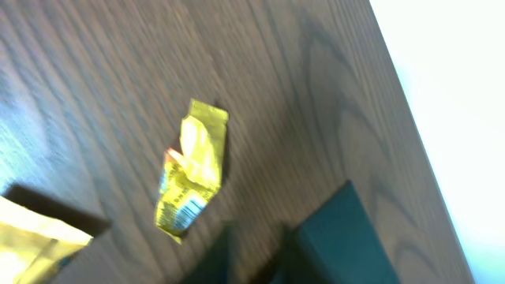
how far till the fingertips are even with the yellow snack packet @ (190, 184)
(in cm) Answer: 8.5 cm
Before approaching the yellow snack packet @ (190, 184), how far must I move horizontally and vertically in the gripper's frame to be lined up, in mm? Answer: Left by 46 mm and down by 40 mm
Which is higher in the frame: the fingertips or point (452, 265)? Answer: The fingertips
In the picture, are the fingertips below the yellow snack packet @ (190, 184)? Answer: Yes
